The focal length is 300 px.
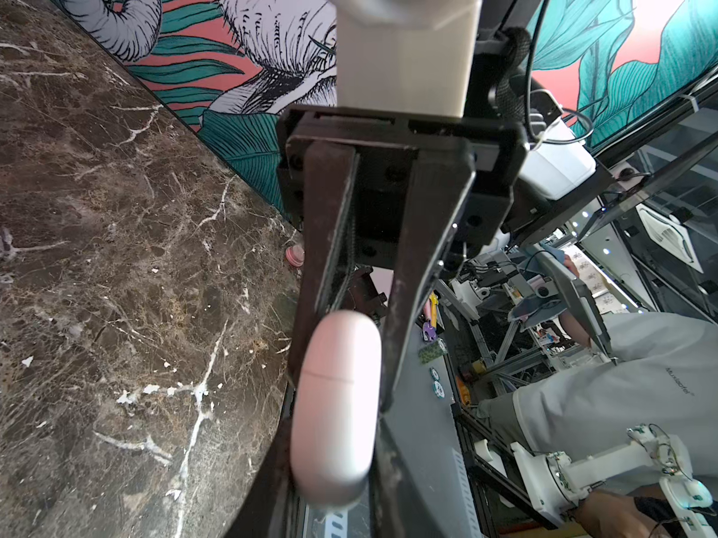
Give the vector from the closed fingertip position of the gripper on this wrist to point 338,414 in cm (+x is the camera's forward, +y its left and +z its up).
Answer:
(-2.4, -0.5, 1.7)

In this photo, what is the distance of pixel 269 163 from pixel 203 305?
0.41m

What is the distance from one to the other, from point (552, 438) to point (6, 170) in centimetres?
149.1

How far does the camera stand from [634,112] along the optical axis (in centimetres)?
65.1

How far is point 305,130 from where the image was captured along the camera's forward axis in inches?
4.60

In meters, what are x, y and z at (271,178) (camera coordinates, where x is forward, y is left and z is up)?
(0.708, 0.214, 0.205)

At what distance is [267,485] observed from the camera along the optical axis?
6.8 centimetres

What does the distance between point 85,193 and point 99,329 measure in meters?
0.17

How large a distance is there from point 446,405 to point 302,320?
0.82 m

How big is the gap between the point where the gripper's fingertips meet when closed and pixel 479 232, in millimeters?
103

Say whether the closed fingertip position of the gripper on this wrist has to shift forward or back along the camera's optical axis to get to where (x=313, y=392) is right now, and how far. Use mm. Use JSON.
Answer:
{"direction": "back", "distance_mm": 23}

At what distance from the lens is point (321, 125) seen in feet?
0.39

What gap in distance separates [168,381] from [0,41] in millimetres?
475

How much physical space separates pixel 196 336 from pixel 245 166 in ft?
1.49

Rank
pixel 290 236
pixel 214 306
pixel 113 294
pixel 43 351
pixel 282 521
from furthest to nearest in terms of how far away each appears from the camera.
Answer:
1. pixel 290 236
2. pixel 214 306
3. pixel 113 294
4. pixel 43 351
5. pixel 282 521

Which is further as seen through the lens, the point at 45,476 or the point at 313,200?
the point at 45,476

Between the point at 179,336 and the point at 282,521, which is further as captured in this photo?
the point at 179,336

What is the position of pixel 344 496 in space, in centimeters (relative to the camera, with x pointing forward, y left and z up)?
(7.0, 0.4, -4.8)

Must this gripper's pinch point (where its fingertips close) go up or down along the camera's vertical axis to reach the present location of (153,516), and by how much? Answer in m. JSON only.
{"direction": "down", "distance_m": 0.150}

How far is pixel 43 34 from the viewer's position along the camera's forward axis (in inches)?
15.86

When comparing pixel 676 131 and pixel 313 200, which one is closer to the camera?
pixel 313 200

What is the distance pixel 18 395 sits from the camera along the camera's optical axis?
21.6cm

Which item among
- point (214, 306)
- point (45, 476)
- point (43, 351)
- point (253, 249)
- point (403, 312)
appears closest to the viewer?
point (403, 312)

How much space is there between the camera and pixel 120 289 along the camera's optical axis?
316 mm

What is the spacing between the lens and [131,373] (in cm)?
28.6

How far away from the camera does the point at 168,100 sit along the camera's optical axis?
60.8 centimetres

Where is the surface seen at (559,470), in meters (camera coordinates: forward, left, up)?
(0.938, -0.564, -0.535)
